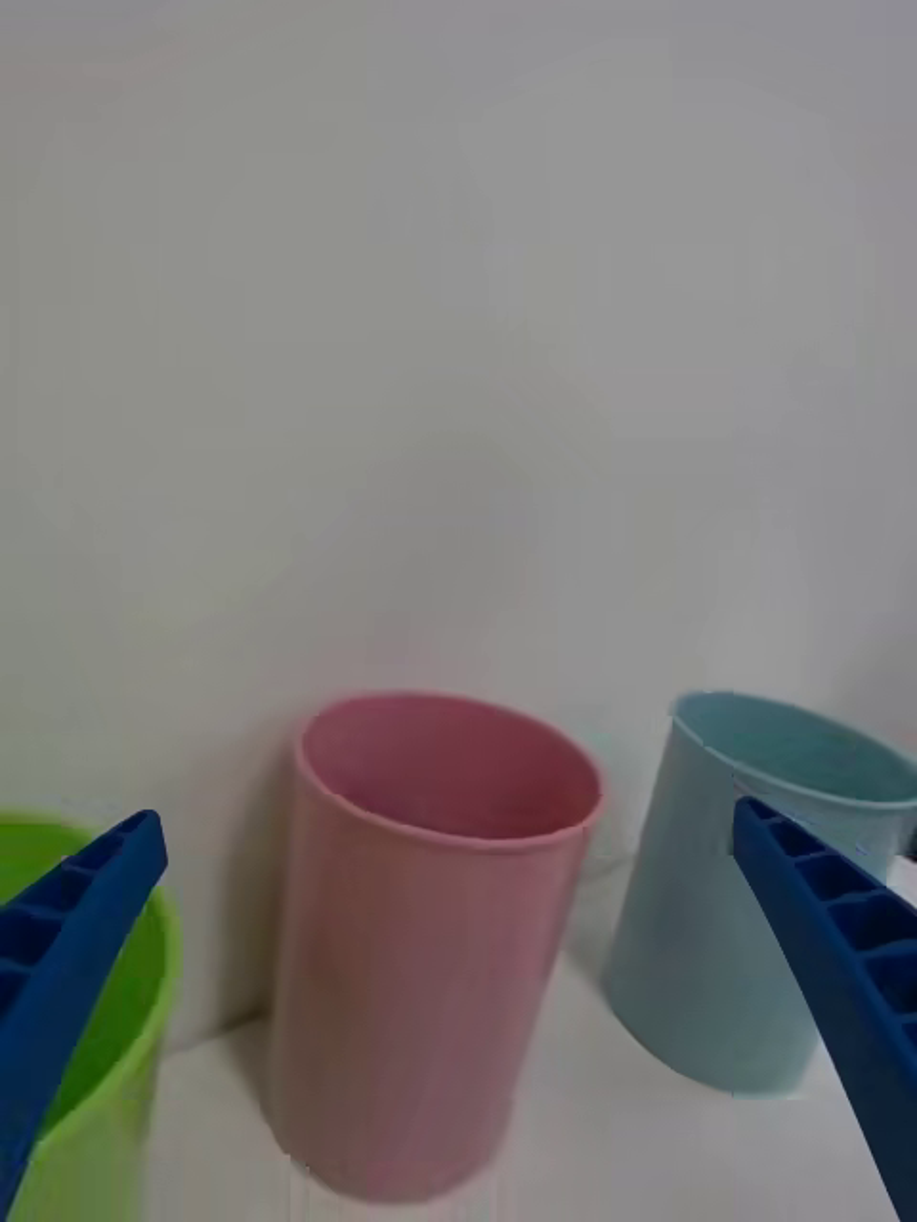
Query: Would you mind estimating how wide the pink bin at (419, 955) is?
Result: 5.7 inches.
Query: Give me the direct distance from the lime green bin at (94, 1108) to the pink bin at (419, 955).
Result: 7.0 inches.
